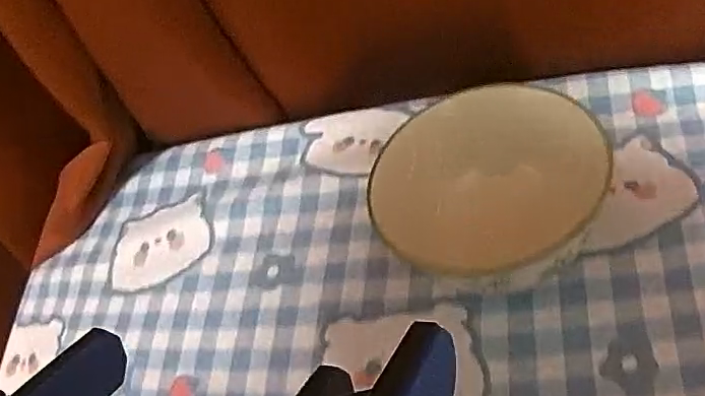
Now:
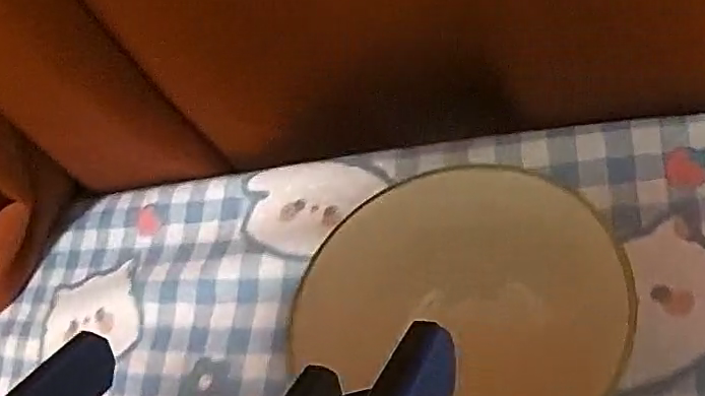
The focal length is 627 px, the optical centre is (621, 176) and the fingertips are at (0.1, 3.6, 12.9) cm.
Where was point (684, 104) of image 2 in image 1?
[647, 56]
